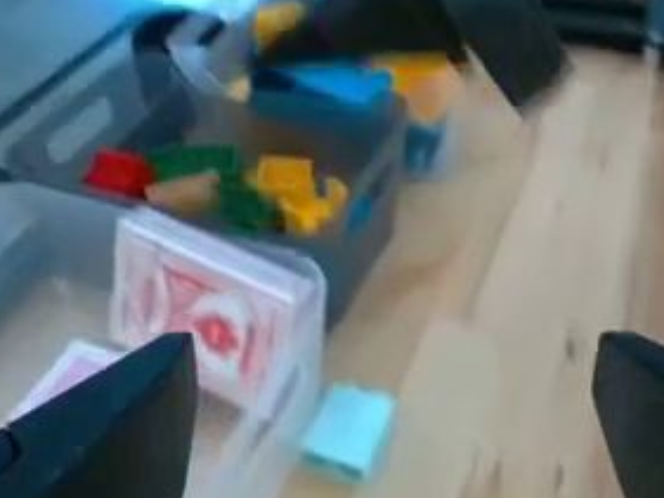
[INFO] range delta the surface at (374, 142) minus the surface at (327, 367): 7.3 centimeters
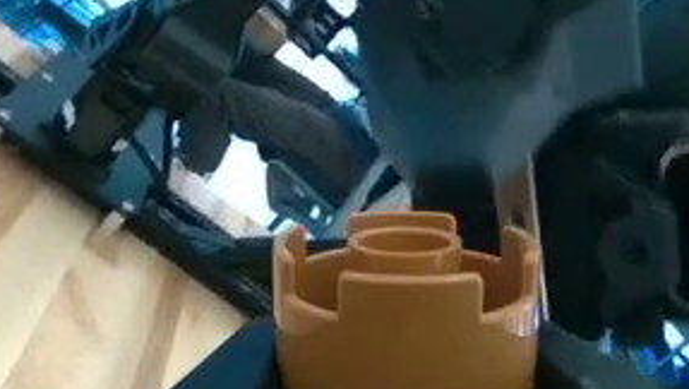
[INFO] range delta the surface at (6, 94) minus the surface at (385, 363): 51.0 centimeters
